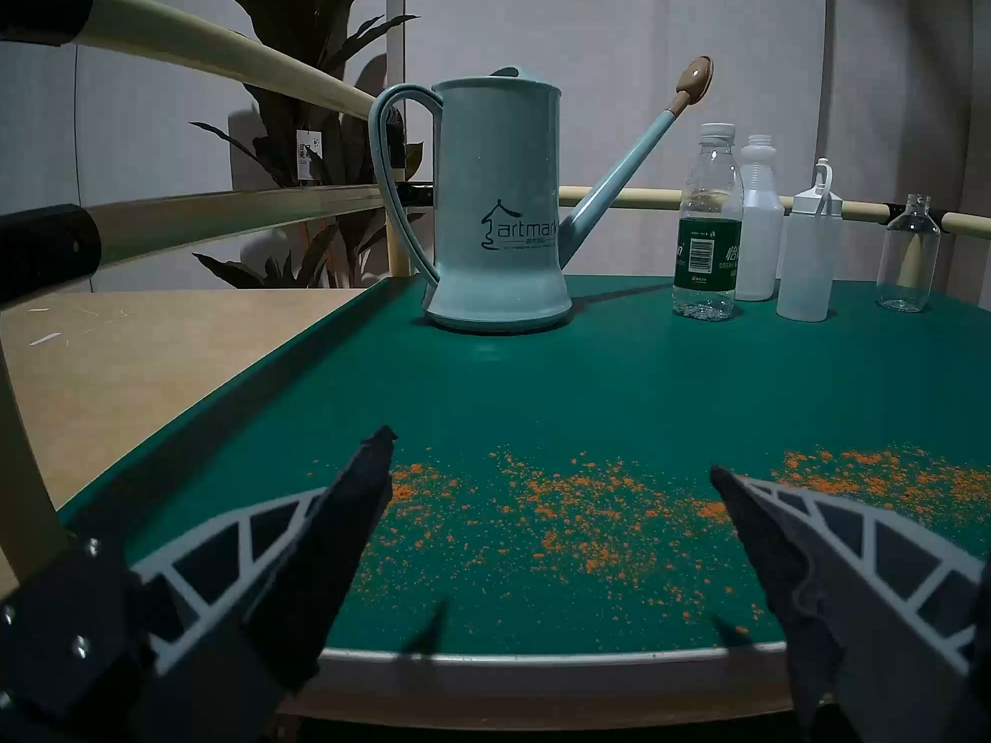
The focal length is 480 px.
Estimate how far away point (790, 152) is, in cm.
145.4
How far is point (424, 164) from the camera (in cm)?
156.1
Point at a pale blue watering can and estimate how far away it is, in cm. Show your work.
Position in the image: (502, 245)
Opposite edges: (539, 79), (553, 324)
Size in pixels = √((553 - 539)² + (324 - 79)²) = 245 px
Real size ≈ 20.1 cm
Distance = focal length · real size / size in pixels = 480 · 20.1 / 245 = 39.4 cm
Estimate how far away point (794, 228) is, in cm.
47.2
